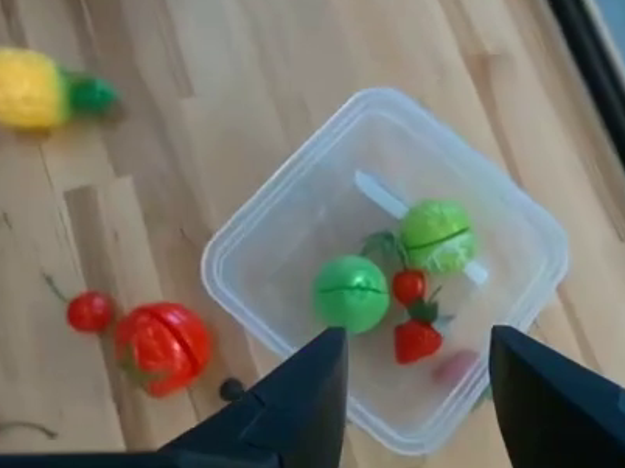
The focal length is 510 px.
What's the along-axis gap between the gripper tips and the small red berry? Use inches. about 7.7 in
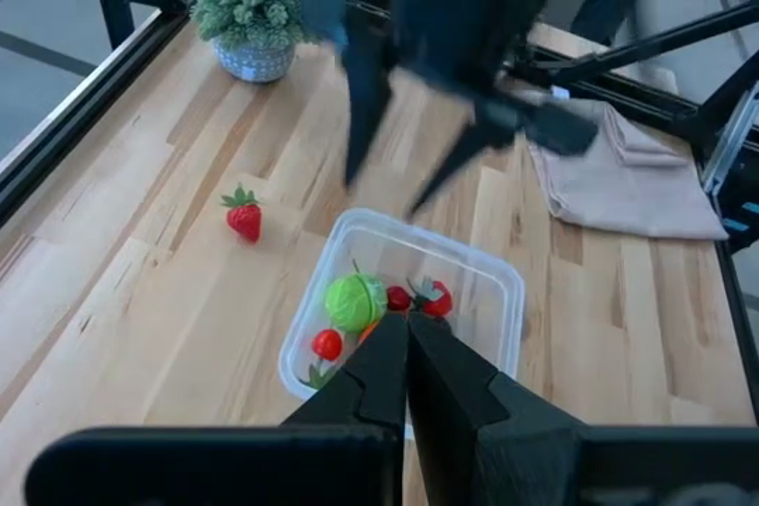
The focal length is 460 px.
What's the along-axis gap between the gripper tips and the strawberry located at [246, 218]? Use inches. about 12.6 in
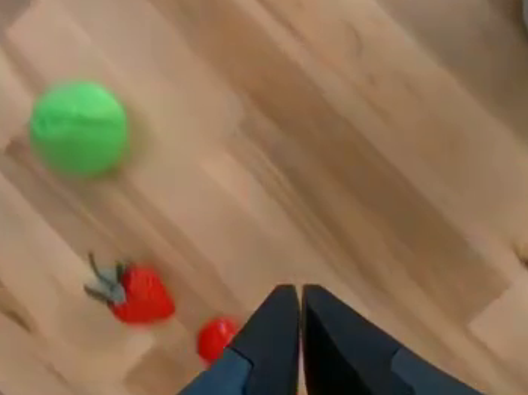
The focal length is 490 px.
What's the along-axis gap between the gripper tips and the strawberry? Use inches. about 5.2 in
